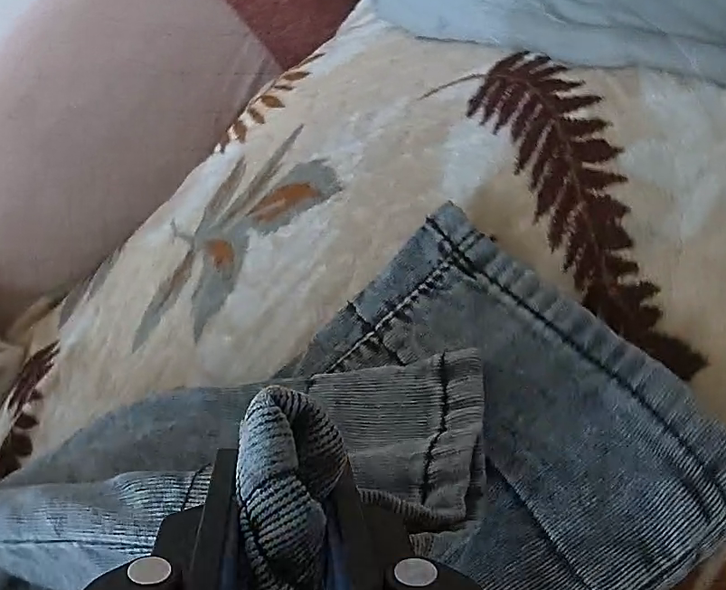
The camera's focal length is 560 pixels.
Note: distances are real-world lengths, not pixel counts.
From the point at (235, 128), how far is the point at (531, 108)? Use a full sentence.

The distance separating the point at (235, 128) and the point at (531, 108) is roughly 25.6 cm.

So how far away from us is the point at (235, 128) in this picture? Use a full sentence.

Measured from the camera, the point at (235, 128) is 42.7 cm away.

For this image, determine the depth of the point at (308, 143). Use a full sentence.

From the viewpoint of this photo, the point at (308, 143) is 34.6 cm away.

Give the depth of the point at (352, 279) relative to the camera. Use a full sentence.

In camera coordinates, the point at (352, 279) has a depth of 25.0 cm.

What is the depth value of the point at (514, 368)? Use a full sentence.

In this image, the depth of the point at (514, 368) is roughly 18.0 cm.

Looking at this photo, is the point at (716, 251) or the point at (531, 108) farther from where the picture was taken? Use a full sentence.

Between the point at (716, 251) and the point at (531, 108), the greater distance from the camera belongs to the point at (531, 108).

So how far away from us is the point at (402, 427) in this picture? Use a full sentence.

From the look of it, the point at (402, 427) is 16.6 cm from the camera.

